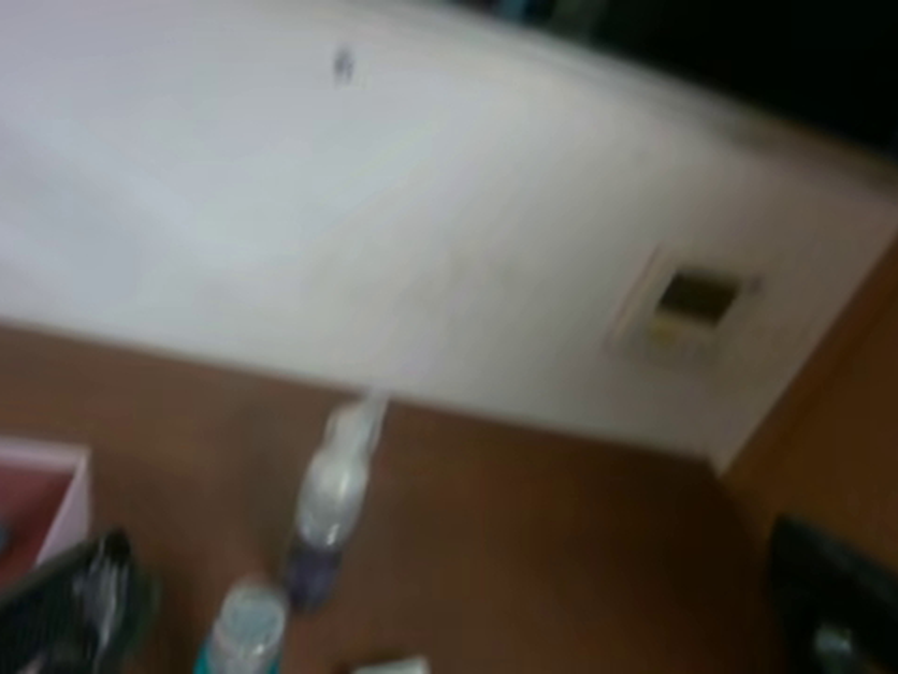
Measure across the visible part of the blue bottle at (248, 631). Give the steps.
True size ≈ 3.1 cm
Edges: (213, 625), (283, 638)
Apparent size = sqrt((283 - 213)^2 + (638 - 625)^2) = 71 px
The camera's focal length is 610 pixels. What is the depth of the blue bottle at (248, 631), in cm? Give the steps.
Depth = focal length * true size / apparent size = 610 * 3.1 / 71 = 26.6 cm
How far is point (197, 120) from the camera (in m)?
0.520
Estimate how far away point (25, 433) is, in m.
0.504
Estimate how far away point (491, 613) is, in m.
0.510
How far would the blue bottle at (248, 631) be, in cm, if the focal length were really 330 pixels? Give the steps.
Depth = focal length * true size / apparent size = 330 * 3.1 / 71 = 14.4 cm
